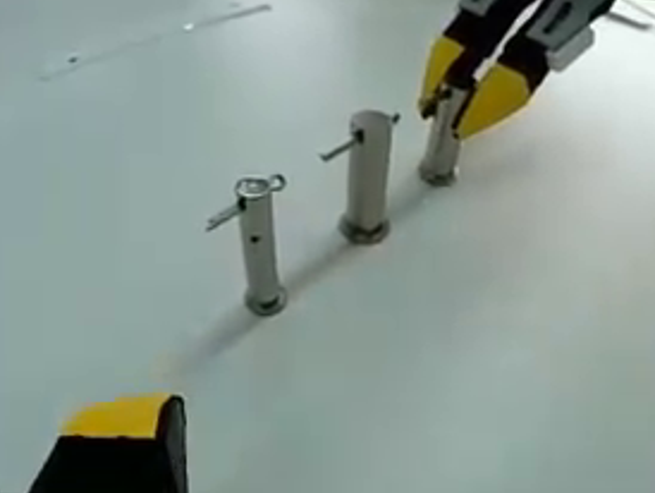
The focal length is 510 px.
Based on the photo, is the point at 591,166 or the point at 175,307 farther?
the point at 591,166

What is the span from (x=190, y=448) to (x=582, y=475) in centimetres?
14.6

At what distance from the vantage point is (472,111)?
262 mm

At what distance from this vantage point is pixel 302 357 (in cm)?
20.8

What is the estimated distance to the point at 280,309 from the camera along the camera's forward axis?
22.7 centimetres

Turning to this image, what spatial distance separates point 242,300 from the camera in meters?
0.231

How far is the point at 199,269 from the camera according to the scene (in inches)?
9.59

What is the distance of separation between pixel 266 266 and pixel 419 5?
21.05 inches

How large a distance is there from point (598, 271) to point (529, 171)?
0.097 m

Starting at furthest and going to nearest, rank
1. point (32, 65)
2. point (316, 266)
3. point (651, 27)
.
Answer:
1. point (651, 27)
2. point (32, 65)
3. point (316, 266)

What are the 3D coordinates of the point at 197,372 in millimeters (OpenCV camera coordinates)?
(-55, 52, 201)

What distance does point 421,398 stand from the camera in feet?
0.632

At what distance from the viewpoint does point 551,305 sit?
22.7 centimetres

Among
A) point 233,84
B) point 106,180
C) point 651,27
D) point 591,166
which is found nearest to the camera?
point 106,180

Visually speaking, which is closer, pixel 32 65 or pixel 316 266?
pixel 316 266

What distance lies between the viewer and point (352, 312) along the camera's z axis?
0.745 feet

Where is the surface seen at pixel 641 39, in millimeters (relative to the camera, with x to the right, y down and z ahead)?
(465, -310, 608)

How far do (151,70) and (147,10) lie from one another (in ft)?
0.657

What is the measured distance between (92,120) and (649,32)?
804mm

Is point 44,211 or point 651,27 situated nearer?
point 44,211

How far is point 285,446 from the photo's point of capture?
0.583ft

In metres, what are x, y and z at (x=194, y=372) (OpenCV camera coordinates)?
(-0.056, 0.052, 0.201)

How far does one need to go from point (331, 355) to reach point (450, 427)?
5.7 cm
